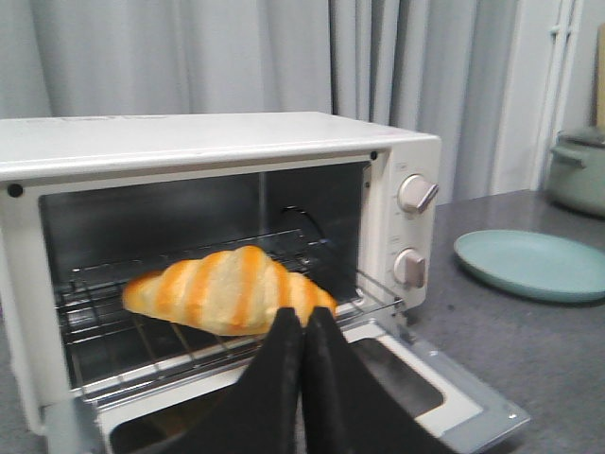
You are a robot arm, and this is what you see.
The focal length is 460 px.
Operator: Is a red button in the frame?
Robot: no
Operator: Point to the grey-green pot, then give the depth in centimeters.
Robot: (x=577, y=169), 83.3 cm
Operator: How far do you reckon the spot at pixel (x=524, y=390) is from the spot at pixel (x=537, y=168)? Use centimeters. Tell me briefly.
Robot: My estimate is 70.3 cm.
